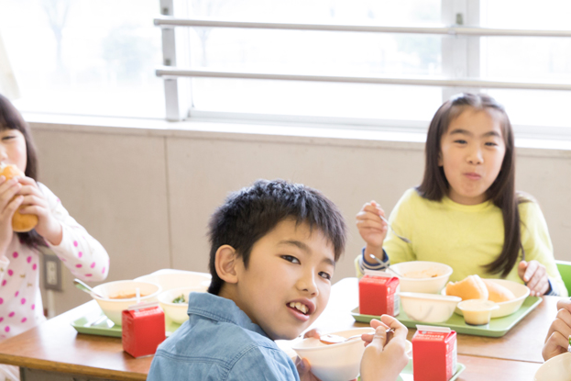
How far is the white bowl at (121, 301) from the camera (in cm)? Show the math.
Opposite edges: (92, 291), (160, 291)
Real size ≈ 15.7 cm
Apparent size = 160 − 92 = 68 px
Focal length ≈ 910 px
Distance = focal length × real size / apparent size = 910 × 15.7 / 68 = 210.1 cm
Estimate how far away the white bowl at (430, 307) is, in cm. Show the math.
Opposite edges: (400, 295), (461, 300)
Real size ≈ 13.8 cm
Apparent size = √((461 − 400)² + (300 − 295)²) = 61 px
Distance = focal length × real size / apparent size = 910 × 13.8 / 61 = 205.9 cm
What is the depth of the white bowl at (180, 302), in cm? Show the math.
Opposite edges: (163, 292), (206, 291)
Real size ≈ 9.6 cm
Apparent size = √((206 − 163)² + (292 − 291)²) = 43 px
Distance = focal length × real size / apparent size = 910 × 9.6 / 43 = 203.2 cm
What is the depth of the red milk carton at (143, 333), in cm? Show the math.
Opposite edges: (143, 303), (143, 356)
Real size ≈ 10.6 cm
Apparent size = 356 − 303 = 53 px
Distance = focal length × real size / apparent size = 910 × 10.6 / 53 = 182.0 cm
